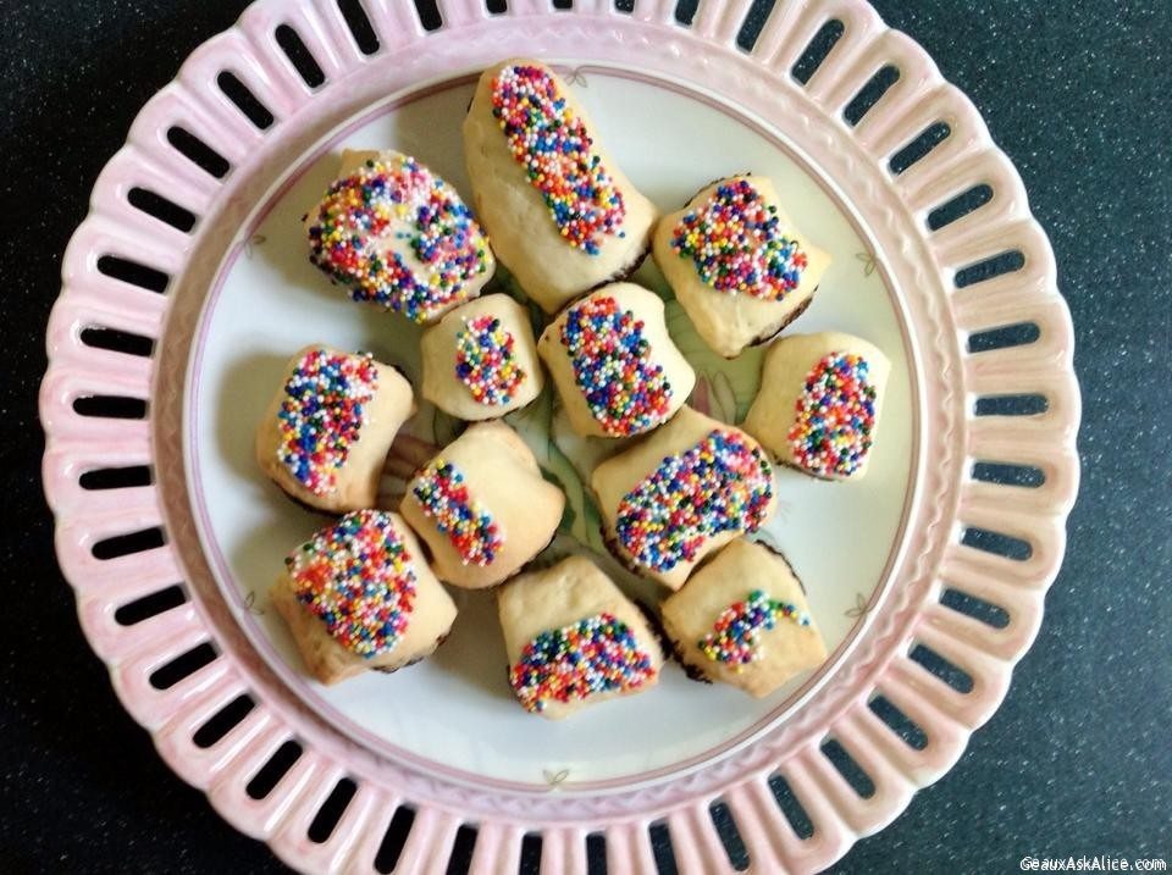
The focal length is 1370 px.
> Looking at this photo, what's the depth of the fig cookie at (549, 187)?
11.0 in.
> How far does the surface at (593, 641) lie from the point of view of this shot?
11.3 in.
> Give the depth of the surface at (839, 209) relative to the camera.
11.5 in.
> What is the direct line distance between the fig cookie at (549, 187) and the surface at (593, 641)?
3.7 in.
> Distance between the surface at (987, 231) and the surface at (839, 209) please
1.3 in.
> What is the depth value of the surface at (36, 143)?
12.0 in.
